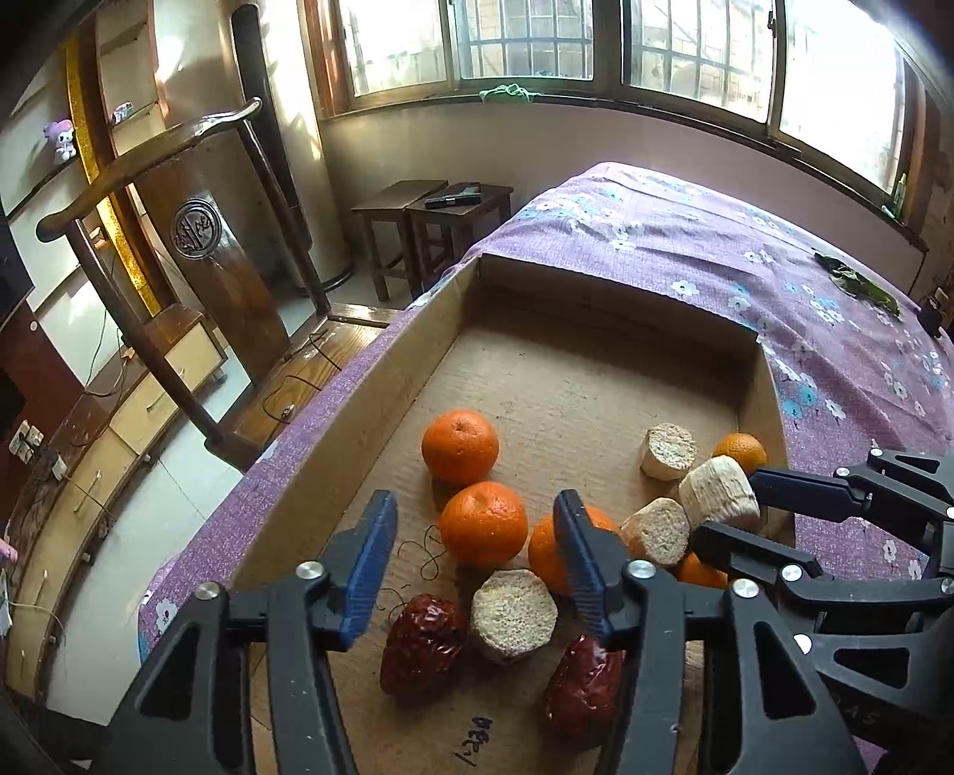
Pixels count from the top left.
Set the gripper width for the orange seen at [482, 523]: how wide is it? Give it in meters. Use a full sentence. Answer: Width-wise, the orange seen at [482, 523] comes in at 0.034 m.
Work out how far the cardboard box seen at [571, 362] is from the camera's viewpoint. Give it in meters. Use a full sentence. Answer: The z-distance from the camera to the cardboard box seen at [571, 362] is 0.218 m.
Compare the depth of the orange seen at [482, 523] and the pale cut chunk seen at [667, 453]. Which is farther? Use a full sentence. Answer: Looking at the orange seen at [482, 523] and the pale cut chunk seen at [667, 453], the one further back is the pale cut chunk.
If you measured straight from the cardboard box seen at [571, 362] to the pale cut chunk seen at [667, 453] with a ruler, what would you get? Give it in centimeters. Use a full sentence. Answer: Measured point to point, the cardboard box seen at [571, 362] and the pale cut chunk seen at [667, 453] are 8.5 cm apart.
